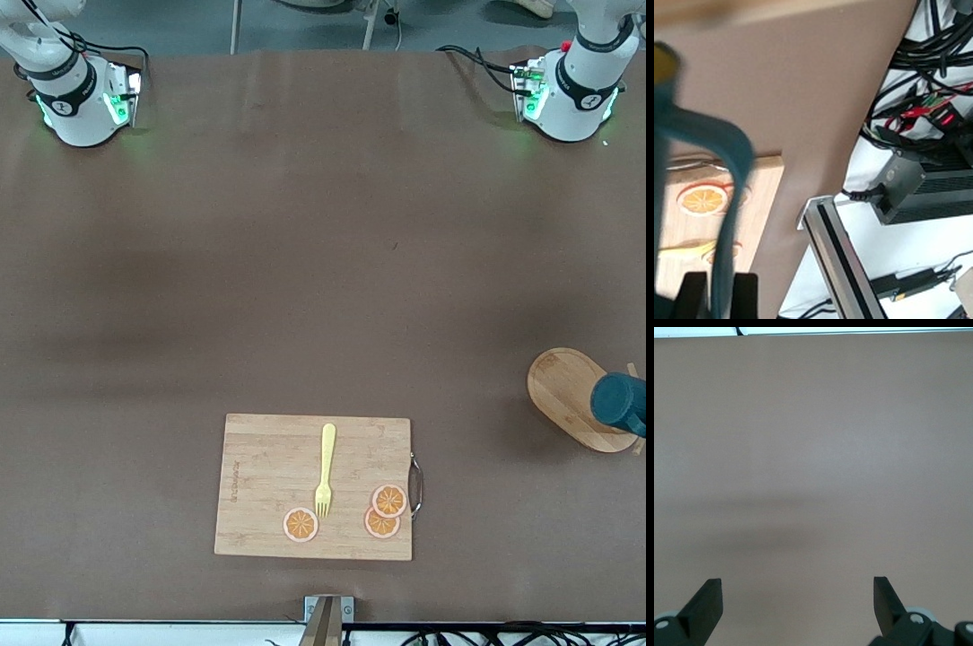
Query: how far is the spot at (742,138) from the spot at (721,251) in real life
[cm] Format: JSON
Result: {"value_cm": 3.7}
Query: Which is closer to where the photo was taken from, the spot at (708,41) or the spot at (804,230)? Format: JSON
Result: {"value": "spot at (708,41)"}
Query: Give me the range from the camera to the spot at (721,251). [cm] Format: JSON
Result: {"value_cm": 14.8}
